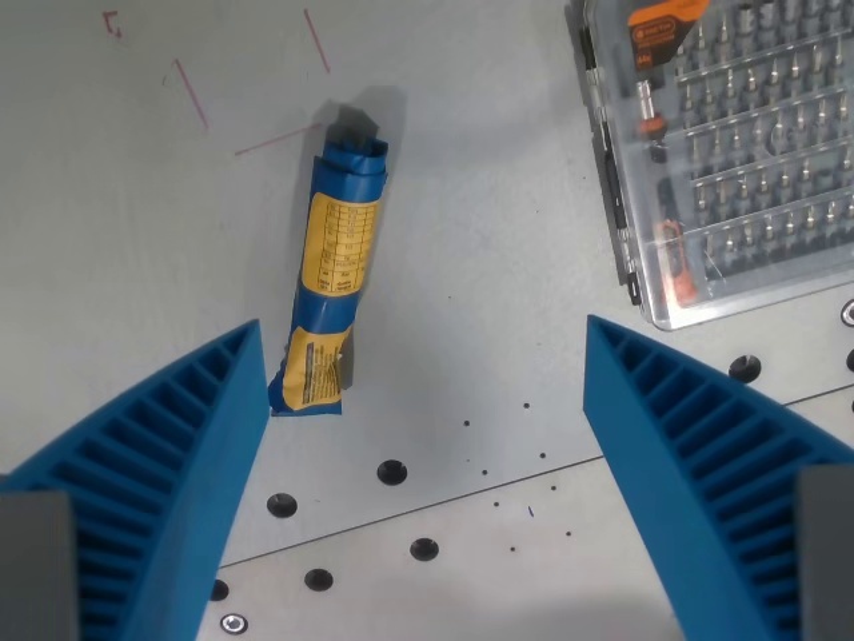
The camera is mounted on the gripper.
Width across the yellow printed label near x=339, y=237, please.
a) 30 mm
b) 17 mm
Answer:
a) 30 mm
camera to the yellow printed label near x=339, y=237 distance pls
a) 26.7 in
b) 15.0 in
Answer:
b) 15.0 in
